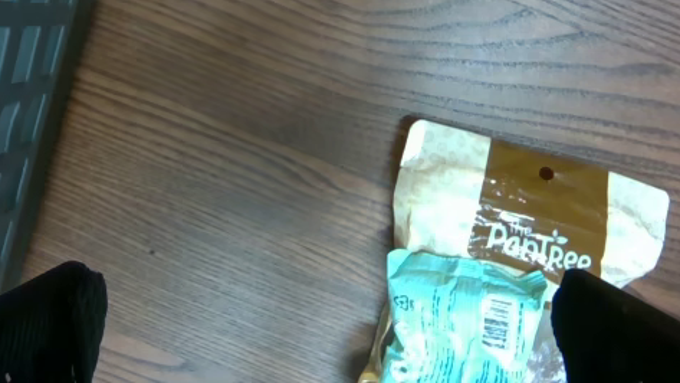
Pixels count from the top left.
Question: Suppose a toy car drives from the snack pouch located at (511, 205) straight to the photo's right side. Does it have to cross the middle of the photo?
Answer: no

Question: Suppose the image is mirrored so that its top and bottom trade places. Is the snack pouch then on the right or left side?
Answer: right

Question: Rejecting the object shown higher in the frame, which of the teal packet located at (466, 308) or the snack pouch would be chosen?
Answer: the teal packet

